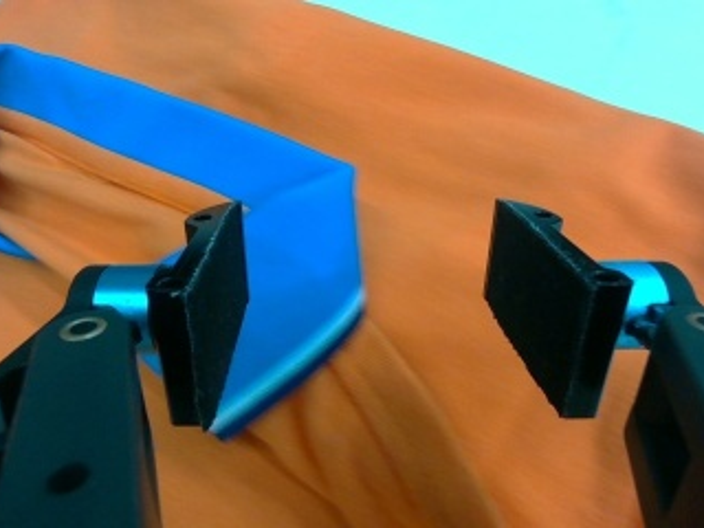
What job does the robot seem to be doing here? Handling a garment or cloth, perhaps to fold it
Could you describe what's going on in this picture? Two dark gripper jaws with shiny blue parts are spread open above a piece of orange fabric with a blue band along part of it. The fabric lies on a pale turquoise surface, which shows in the upper right corner.
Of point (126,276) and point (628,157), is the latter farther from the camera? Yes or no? yes
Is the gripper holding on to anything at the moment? No, its jaws are open with nothing gripped between them.
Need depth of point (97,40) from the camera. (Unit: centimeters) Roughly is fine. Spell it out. twenty-five centimetres
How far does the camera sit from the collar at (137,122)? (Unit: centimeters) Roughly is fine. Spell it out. nineteen centimetres
